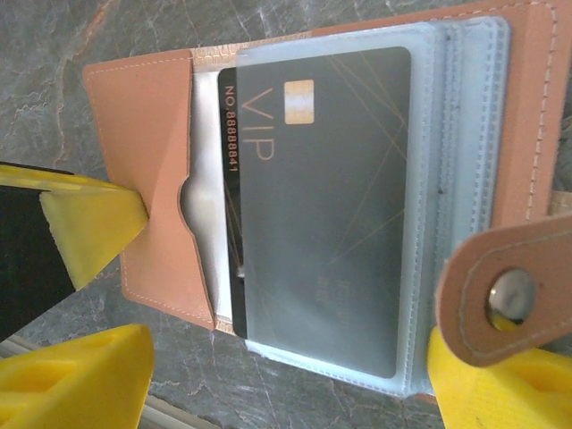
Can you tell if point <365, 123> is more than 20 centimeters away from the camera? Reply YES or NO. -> NO.
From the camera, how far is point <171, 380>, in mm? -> Estimated at 167 millimeters.
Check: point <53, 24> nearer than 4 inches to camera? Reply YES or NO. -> NO.
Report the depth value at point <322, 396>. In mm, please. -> Roughly 123 millimeters from the viewpoint.
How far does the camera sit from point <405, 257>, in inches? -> About 3.3 inches from the camera.
